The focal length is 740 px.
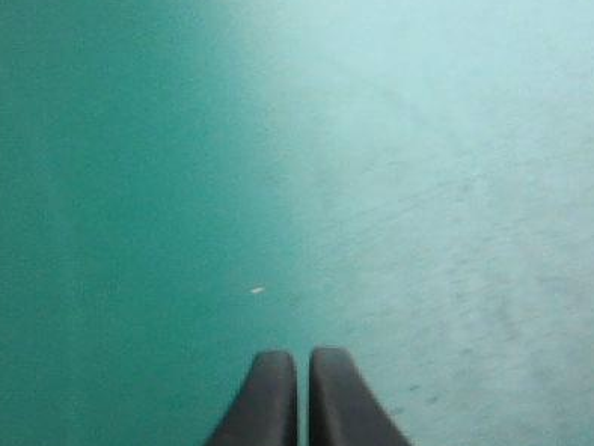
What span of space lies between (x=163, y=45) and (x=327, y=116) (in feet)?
0.448

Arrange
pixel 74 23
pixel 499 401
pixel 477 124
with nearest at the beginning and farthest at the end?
pixel 499 401 → pixel 477 124 → pixel 74 23

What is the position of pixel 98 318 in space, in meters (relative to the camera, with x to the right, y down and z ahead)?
(-0.110, 0.053, 0.416)

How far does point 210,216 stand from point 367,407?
0.347 metres

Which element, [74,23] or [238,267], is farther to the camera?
[74,23]

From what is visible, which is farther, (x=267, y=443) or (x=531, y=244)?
(x=531, y=244)

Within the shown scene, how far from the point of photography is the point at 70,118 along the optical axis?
49.5cm

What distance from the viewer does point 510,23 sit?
0.471m

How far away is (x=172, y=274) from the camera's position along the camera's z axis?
1.384ft

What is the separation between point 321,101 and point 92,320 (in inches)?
7.48

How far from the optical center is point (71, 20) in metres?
0.542

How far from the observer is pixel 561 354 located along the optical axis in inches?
14.30

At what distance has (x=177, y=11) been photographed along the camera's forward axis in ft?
1.733

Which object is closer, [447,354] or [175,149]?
[447,354]

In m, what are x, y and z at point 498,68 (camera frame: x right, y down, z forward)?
(0.123, -0.095, 0.455)

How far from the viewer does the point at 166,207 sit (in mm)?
446

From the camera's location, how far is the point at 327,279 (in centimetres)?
40.4

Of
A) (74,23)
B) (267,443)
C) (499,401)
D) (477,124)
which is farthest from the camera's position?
(74,23)

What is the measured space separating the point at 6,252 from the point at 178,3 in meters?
0.213

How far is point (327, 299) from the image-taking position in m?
0.398

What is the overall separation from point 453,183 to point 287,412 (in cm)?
33.9

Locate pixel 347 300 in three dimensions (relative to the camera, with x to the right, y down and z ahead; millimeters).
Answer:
(27, 41, 396)

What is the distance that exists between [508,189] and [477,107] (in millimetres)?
59
